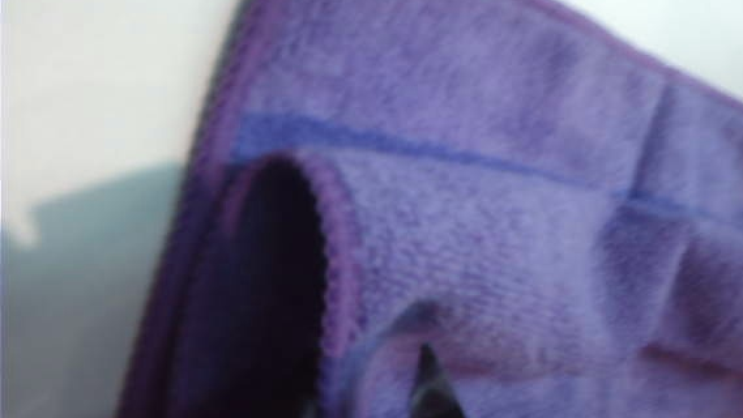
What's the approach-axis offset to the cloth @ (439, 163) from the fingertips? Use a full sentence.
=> The cloth lies ahead of the gripper tips, along the gripper axis, by 5.0 cm.
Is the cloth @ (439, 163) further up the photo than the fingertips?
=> Yes.
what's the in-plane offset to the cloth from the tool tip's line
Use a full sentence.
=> Along its own axes, the gripper should go toward the cloth by 1.1 cm right and 0.7 cm up.
